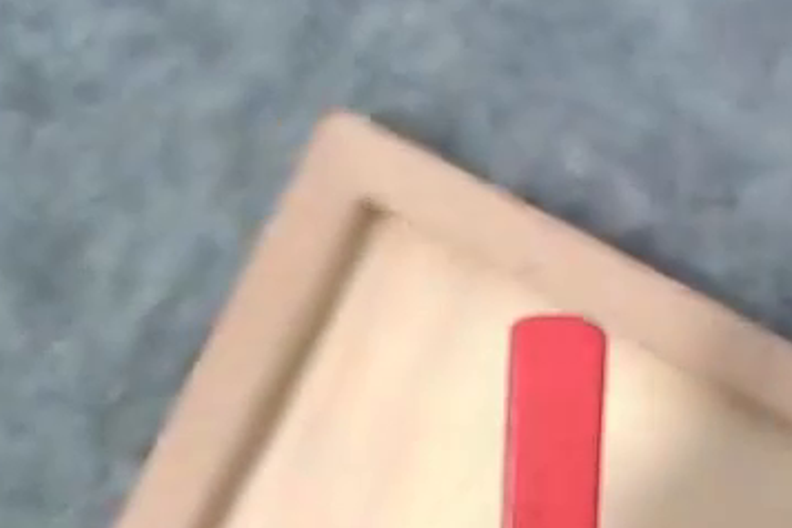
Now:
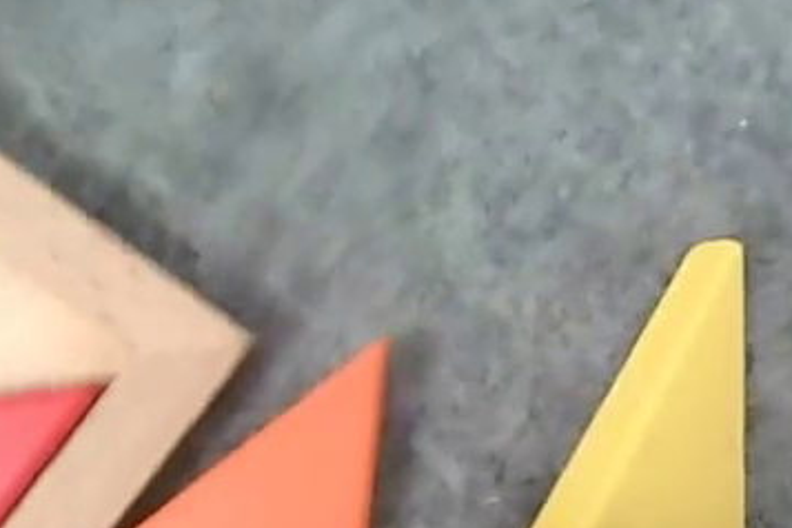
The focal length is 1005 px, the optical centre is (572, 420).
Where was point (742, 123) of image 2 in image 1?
out of view
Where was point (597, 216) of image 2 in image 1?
out of view
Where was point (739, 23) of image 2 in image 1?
out of view
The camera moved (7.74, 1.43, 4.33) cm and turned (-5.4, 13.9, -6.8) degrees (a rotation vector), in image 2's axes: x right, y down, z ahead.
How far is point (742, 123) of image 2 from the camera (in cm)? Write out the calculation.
In image 1: out of view, so can't triangulate
Estimated depth ~ 14.8 cm
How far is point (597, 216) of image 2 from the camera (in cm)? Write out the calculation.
In image 1: out of view, so can't triangulate
Estimated depth ~ 14.4 cm
